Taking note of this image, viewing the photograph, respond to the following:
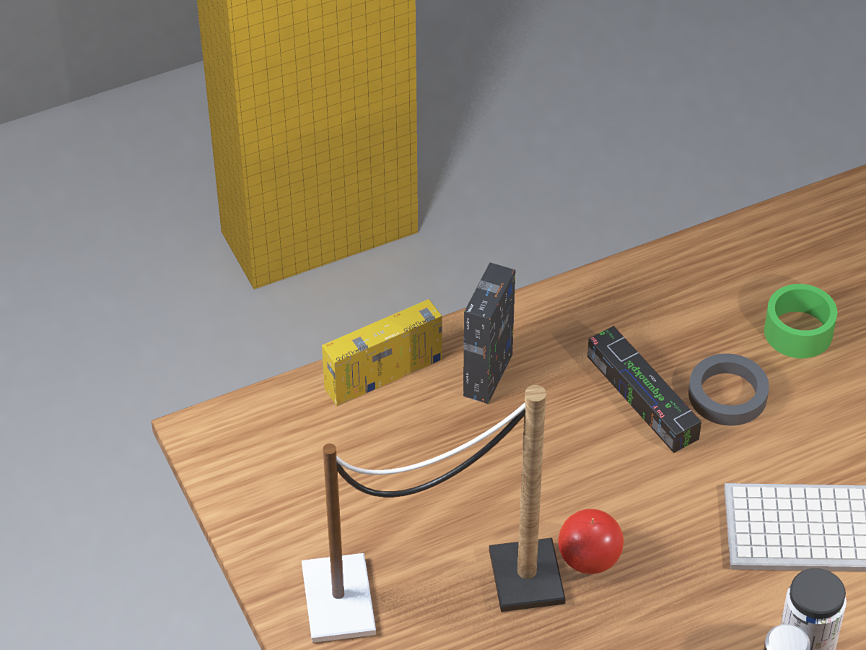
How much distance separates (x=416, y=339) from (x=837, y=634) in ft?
2.301

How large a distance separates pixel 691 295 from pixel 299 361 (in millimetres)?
1315

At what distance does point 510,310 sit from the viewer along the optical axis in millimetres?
3109

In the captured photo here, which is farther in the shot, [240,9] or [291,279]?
[291,279]

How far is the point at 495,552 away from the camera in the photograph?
2.968 m

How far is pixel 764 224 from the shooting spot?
3.363 m

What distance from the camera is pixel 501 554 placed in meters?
2.966

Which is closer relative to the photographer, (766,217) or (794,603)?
(794,603)

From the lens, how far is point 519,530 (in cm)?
287.5

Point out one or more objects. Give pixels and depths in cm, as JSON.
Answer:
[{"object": "jar", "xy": [816, 607], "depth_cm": 276.7}]

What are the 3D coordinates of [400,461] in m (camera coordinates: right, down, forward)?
(-0.044, 0.181, 3.083)

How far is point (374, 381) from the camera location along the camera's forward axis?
10.335ft

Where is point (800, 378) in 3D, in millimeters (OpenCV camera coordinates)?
(504, 73, 3175)

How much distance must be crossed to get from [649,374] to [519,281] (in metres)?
1.446

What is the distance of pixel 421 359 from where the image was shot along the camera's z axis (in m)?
3.170

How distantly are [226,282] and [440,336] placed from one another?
1466 millimetres

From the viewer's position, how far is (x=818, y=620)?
2.775m

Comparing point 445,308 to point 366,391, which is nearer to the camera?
point 366,391
